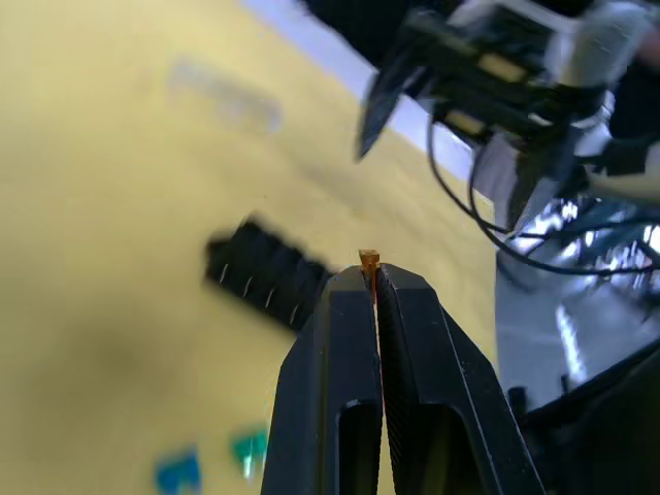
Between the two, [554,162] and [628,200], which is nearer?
[554,162]

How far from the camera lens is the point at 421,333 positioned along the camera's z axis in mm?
68

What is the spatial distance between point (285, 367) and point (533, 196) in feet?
0.600

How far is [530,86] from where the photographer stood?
200 mm

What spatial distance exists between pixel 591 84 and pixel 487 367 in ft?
0.631

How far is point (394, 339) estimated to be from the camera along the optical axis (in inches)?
2.80

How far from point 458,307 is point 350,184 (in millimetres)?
151

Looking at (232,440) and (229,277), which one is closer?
(232,440)

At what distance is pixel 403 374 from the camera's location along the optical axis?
0.208ft

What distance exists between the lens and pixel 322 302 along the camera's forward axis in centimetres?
7.7

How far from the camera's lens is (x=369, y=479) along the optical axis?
6.3 cm

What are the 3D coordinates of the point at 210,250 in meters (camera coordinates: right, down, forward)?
(-0.074, 0.003, 0.249)

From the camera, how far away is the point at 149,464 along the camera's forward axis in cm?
16.3

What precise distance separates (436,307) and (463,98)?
0.580 ft

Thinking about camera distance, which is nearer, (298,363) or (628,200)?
(298,363)

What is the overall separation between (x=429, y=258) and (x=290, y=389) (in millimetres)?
337

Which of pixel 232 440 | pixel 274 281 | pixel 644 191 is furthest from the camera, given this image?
pixel 644 191

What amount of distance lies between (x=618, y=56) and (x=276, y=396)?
22.6 centimetres

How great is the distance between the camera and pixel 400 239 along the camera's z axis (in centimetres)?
37.8

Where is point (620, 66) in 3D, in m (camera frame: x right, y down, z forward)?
(0.141, -0.087, 0.197)

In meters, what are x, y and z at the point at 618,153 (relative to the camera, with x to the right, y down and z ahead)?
(0.259, -0.083, 0.363)

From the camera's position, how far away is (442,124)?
9.28 inches

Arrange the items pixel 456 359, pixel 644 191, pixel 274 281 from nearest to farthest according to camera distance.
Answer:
1. pixel 456 359
2. pixel 274 281
3. pixel 644 191
